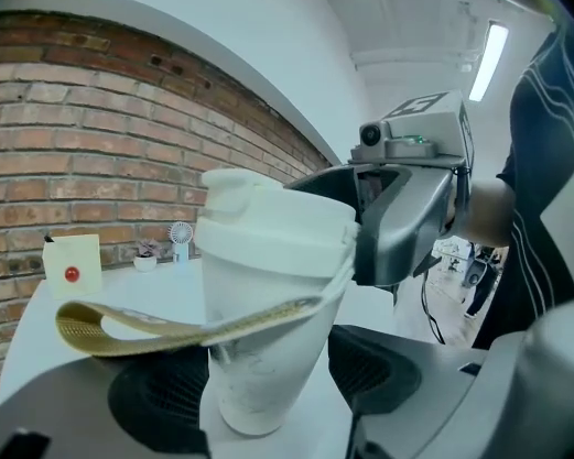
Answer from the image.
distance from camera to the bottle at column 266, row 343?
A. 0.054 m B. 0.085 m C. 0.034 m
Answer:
A
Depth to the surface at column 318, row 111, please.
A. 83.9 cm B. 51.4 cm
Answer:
A
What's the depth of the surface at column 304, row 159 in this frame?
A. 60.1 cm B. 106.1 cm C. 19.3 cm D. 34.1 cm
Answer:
B
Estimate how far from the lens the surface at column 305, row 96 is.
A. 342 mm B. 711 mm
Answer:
B
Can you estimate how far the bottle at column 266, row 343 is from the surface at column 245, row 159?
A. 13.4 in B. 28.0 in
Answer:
B
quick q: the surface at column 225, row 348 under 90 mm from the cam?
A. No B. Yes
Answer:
B
